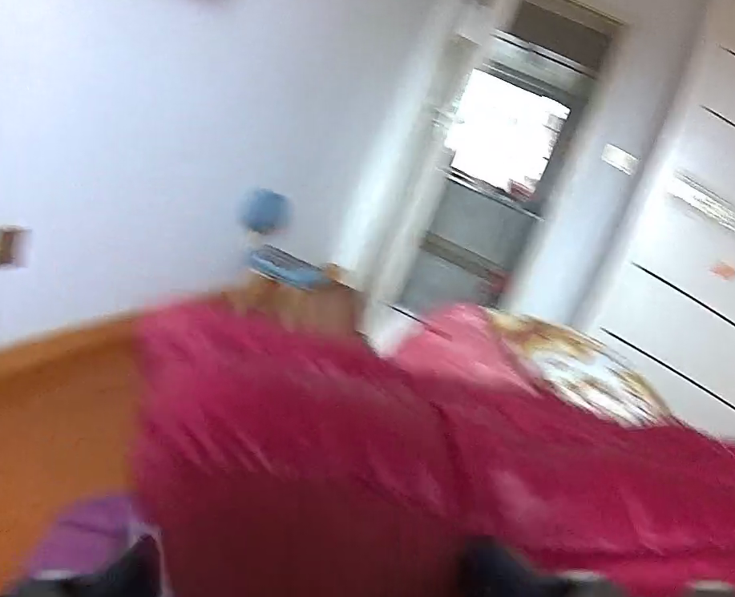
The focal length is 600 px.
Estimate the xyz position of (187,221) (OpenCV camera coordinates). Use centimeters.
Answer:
(-50.8, -23.1, 165.9)

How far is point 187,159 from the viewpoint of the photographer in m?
1.542

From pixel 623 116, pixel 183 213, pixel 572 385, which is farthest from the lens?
pixel 623 116

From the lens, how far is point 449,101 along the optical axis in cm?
254.2

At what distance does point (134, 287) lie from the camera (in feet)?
5.068

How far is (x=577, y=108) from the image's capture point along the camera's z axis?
2818 millimetres

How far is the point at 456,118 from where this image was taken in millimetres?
2467

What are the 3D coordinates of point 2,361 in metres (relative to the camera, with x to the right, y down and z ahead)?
(-0.793, 0.111, 1.134)

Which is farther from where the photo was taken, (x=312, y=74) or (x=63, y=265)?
(x=312, y=74)

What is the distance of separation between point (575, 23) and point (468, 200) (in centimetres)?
112.6

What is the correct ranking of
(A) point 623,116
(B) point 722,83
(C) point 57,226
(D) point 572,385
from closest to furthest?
(D) point 572,385, (C) point 57,226, (B) point 722,83, (A) point 623,116

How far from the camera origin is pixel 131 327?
155.2 centimetres

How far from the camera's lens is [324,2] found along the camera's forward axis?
1807 millimetres

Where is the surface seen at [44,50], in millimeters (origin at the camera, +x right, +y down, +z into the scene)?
(-585, -498, 947)

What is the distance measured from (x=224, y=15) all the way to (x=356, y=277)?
65.03 inches

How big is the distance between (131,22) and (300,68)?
807 millimetres

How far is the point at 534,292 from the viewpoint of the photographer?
275.8cm

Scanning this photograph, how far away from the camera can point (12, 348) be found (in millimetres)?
1158

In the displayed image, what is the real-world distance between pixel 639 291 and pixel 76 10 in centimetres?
215.3

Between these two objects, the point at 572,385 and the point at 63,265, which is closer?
the point at 572,385

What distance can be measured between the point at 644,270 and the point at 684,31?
1268 millimetres

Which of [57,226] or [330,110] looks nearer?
[57,226]

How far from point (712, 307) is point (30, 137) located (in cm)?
236.3
